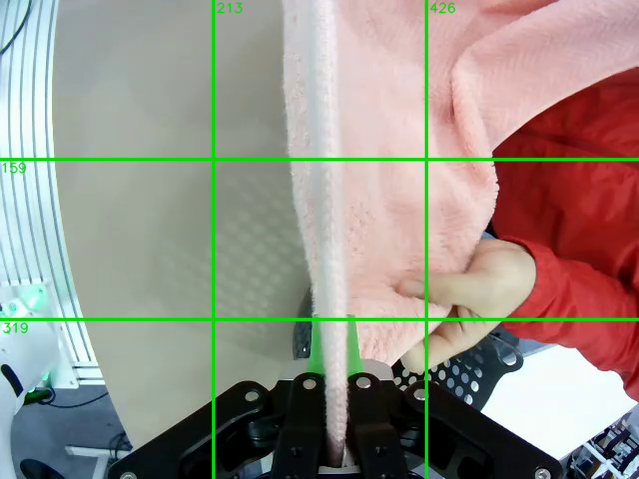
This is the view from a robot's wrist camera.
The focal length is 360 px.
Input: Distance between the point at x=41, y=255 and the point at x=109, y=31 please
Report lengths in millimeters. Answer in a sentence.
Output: The actual distance between the point at x=41, y=255 and the point at x=109, y=31 is close to 425 mm.
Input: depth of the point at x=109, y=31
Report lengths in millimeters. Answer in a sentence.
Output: From the lens, the point at x=109, y=31 is about 354 mm away.
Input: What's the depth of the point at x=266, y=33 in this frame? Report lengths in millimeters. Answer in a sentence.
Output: The estimated depth of the point at x=266, y=33 from the camera is 406 mm.
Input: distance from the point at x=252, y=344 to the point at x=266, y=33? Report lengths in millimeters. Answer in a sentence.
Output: The distance separating the point at x=252, y=344 and the point at x=266, y=33 is roughly 439 mm.
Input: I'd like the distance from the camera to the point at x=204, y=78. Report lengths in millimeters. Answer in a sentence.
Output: Relative to the camera, the point at x=204, y=78 sits at a depth of 405 mm.
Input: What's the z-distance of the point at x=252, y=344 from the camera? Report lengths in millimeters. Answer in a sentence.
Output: The camera depth at the point at x=252, y=344 is 523 mm.
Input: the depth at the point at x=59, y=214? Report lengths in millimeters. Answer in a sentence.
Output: From where the picture was taken, the point at x=59, y=214 is about 525 mm away.
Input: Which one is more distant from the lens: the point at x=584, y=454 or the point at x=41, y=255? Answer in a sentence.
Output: Comparing the point at x=41, y=255 and the point at x=584, y=454, the more distant object is the point at x=584, y=454.
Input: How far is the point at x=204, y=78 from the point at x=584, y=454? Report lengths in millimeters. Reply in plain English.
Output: Straight-line distance, the point at x=204, y=78 to the point at x=584, y=454: 4388 mm.
